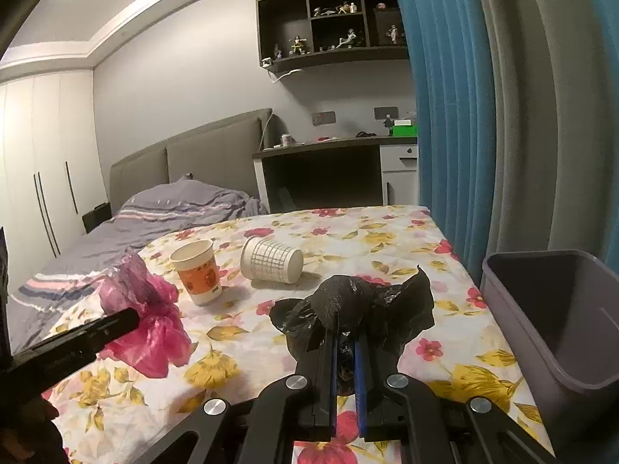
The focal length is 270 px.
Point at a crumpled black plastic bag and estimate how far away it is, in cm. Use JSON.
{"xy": [355, 307], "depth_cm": 12.3}
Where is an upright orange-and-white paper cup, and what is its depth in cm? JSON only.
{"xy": [197, 272], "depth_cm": 32.6}
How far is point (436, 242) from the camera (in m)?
0.47
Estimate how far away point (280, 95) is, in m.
1.66
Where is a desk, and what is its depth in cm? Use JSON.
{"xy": [325, 168], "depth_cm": 165.2}
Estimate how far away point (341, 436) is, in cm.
17.8
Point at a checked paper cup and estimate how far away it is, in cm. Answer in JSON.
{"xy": [272, 259], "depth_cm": 36.2}
